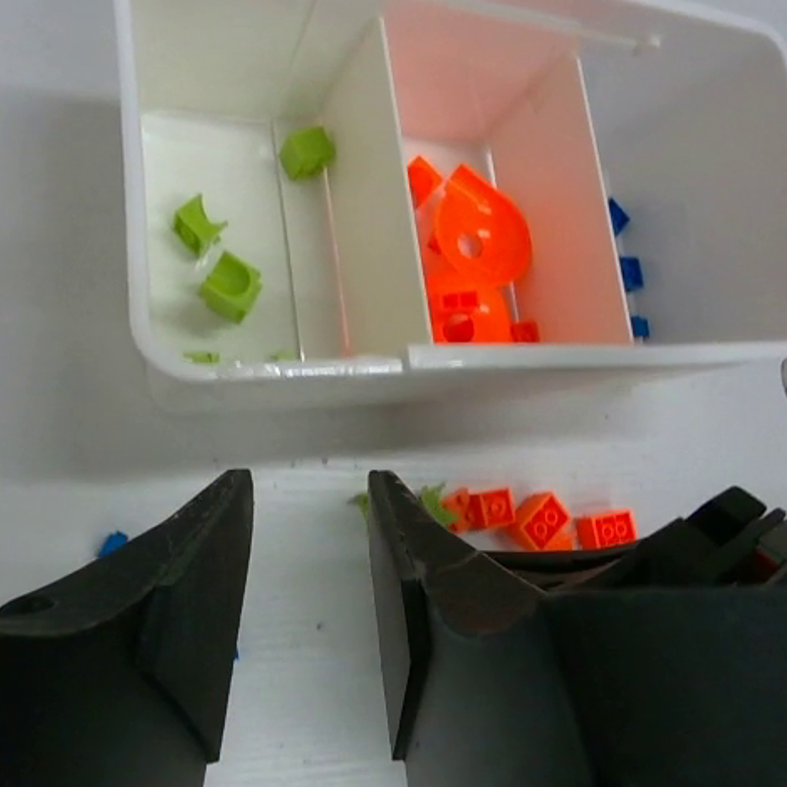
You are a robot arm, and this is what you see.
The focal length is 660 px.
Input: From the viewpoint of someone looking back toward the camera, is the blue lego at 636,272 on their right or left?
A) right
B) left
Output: B) left
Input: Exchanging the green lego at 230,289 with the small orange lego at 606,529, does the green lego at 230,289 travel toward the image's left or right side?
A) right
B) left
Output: A) right
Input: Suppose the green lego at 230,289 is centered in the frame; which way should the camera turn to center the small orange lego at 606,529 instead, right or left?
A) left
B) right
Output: B) right
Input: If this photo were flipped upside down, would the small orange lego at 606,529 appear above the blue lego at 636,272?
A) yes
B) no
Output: A) yes
